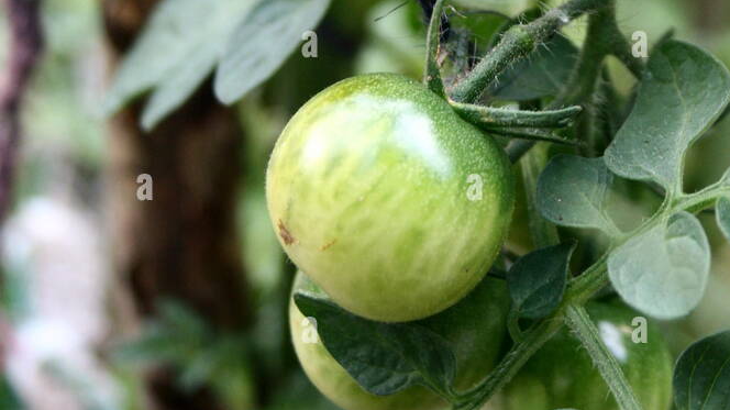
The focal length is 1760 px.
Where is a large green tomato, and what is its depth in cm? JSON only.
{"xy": [387, 199], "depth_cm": 29.0}
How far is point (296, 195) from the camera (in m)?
0.297
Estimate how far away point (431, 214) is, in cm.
29.1
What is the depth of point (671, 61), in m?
0.319
